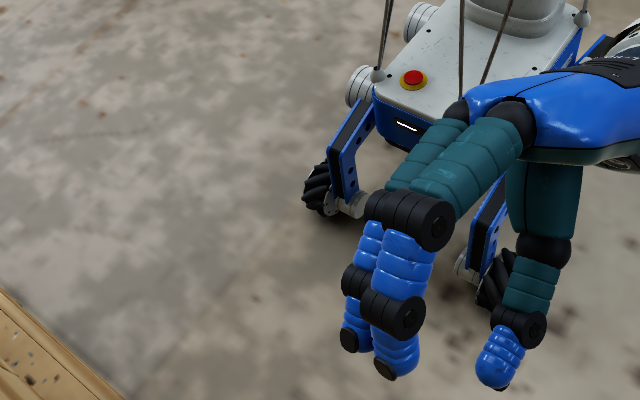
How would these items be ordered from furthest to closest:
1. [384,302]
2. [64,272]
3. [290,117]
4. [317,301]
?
[290,117]
[64,272]
[317,301]
[384,302]

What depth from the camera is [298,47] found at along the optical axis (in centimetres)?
163.7

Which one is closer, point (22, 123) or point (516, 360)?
point (516, 360)

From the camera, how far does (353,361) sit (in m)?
1.132

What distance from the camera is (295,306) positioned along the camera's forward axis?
121.4cm

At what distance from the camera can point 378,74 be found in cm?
104.2

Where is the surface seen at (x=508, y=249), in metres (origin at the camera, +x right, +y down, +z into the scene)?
(0.378, 0.099, 1.205)

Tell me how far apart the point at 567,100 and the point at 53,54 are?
6.140ft

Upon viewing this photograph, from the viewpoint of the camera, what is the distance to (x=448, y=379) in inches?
42.69

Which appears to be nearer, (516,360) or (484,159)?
(484,159)

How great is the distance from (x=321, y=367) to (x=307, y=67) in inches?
31.77

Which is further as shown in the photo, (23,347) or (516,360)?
(23,347)

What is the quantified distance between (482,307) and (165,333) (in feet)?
2.083

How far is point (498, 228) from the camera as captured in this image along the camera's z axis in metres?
1.000

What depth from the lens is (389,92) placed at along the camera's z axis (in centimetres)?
103.4

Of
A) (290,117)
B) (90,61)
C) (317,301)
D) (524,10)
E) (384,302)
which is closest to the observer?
(384,302)

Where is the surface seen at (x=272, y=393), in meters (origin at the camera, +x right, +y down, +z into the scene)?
(-0.089, 0.362, 1.124)

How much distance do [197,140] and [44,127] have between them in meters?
0.458

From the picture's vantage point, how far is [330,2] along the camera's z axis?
1.720m

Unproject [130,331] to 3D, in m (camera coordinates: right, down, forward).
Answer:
(-0.392, 0.272, 1.245)

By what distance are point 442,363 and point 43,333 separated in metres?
0.704

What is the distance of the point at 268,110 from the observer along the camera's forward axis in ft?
5.006

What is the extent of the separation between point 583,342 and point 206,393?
0.702 metres
